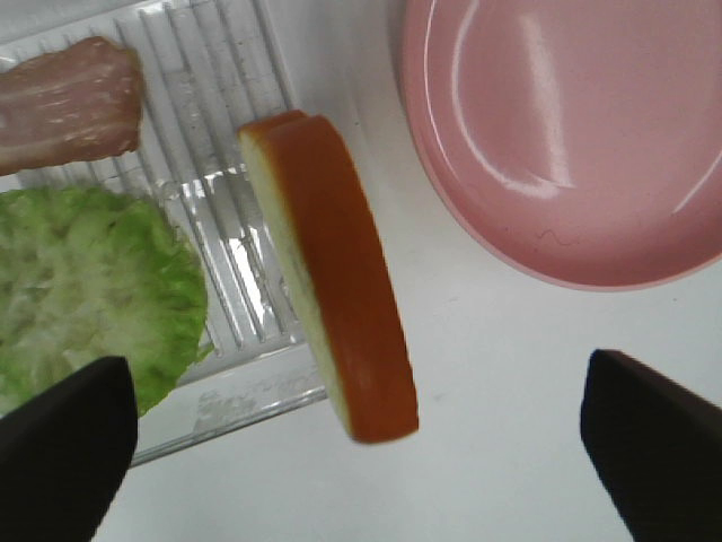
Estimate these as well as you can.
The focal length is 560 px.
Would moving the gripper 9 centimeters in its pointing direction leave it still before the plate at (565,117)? Yes.
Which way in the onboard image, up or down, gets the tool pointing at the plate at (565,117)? Up.
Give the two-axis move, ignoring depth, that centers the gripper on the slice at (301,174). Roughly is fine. Left: 1 centimeter; up: 4 centimeters.
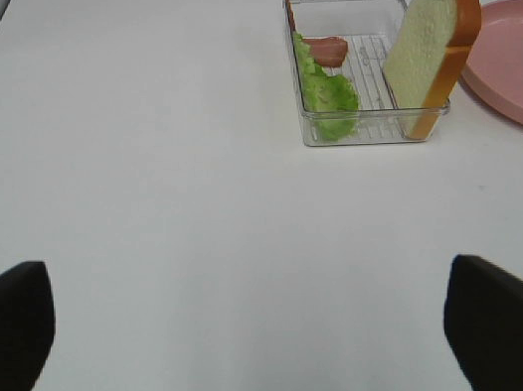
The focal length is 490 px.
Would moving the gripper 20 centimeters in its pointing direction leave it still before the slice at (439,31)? Yes.
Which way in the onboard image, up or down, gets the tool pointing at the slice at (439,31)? Up.
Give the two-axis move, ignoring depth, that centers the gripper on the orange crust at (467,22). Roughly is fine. Right: 18 centimeters; up: 4 centimeters.
